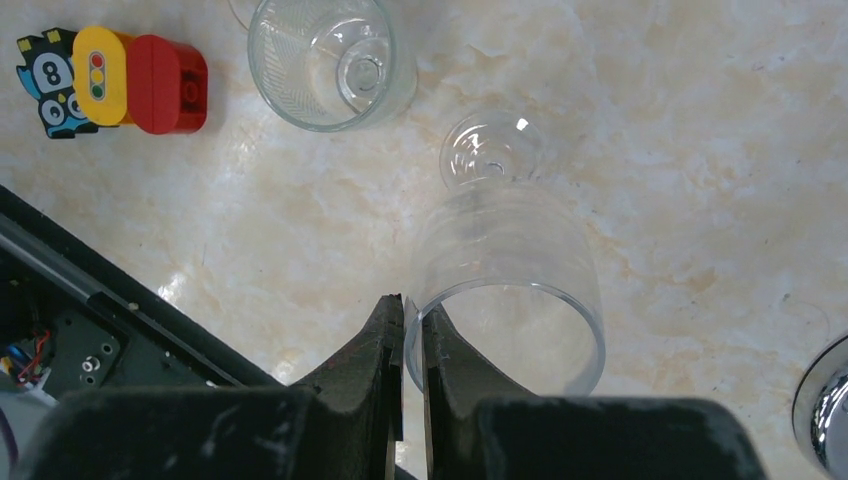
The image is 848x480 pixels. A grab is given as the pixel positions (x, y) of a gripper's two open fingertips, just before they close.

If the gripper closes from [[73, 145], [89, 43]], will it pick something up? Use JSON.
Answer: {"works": false, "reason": "slips"}

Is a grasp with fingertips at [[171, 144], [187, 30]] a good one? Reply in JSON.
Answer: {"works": true}

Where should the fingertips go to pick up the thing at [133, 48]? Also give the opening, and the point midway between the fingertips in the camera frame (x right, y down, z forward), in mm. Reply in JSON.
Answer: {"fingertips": [[156, 23], [159, 143]], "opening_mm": 83, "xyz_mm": [-192, -114, 309]}

